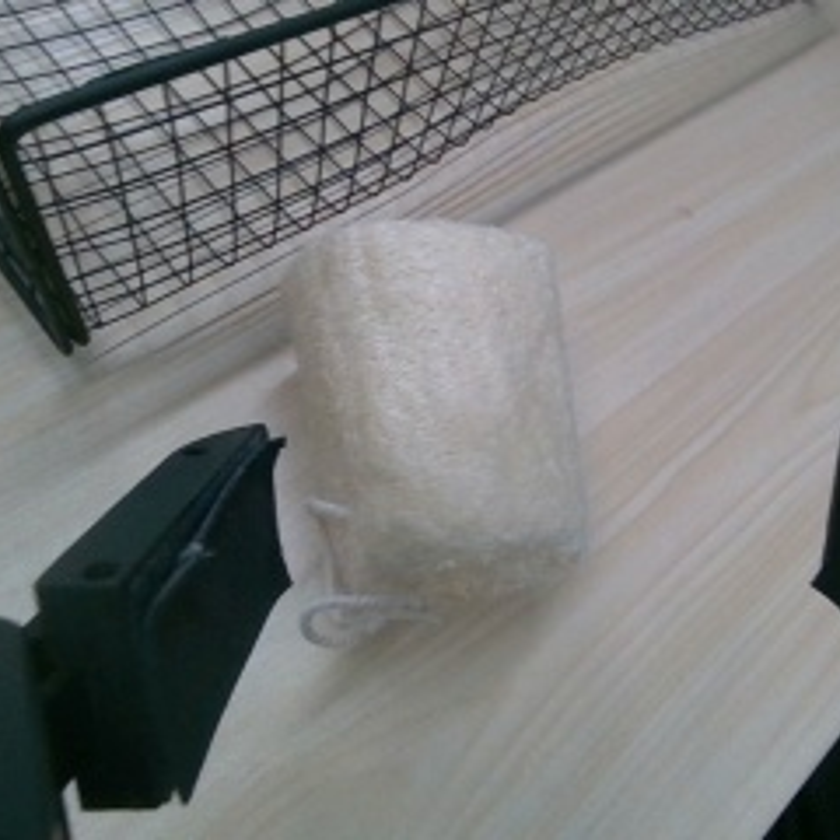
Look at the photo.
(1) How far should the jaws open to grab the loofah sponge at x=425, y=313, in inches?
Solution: Around 2.3 in, I'd say.
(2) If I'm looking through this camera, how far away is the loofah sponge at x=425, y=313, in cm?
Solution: Somewhere near 15.6 cm.
